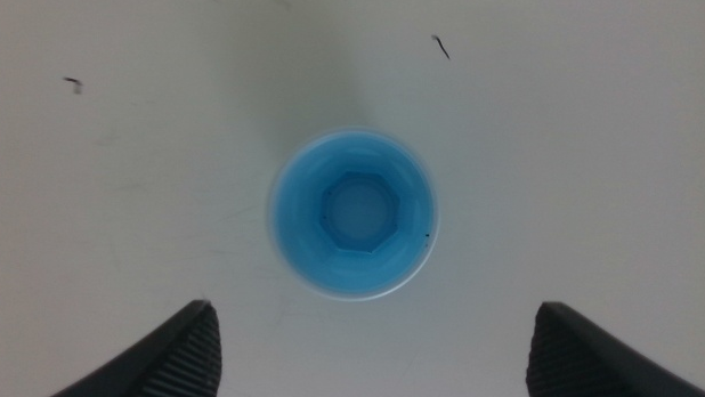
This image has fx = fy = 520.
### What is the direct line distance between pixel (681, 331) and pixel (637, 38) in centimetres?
16.6 centimeters

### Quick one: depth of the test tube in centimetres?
test tube not visible

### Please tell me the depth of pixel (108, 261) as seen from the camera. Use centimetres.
30.7 centimeters

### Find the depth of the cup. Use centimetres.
30.0 centimeters

